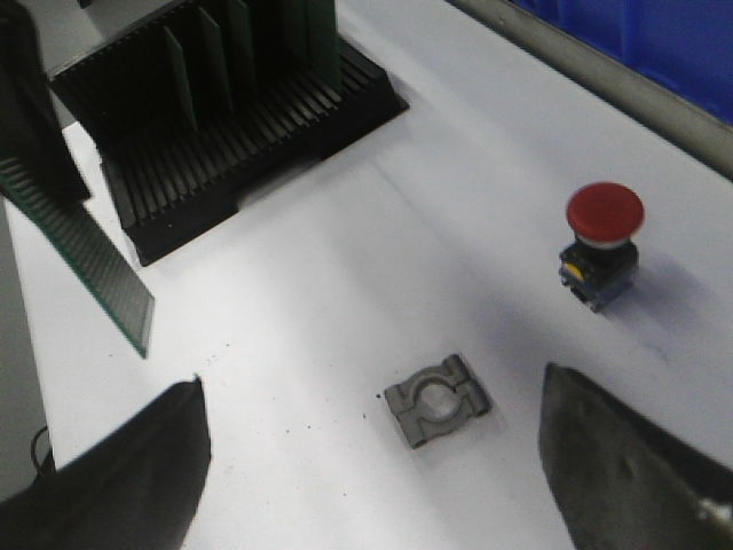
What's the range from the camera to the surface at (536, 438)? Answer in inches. Somewhere near 12.5 in.
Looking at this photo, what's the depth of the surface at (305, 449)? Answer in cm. Close to 34.7 cm.
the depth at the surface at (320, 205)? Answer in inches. The depth is 18.1 in.
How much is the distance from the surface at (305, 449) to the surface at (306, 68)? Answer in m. Close to 0.338 m.
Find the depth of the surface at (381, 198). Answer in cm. Looks like 44.7 cm.
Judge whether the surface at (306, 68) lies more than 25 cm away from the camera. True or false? True
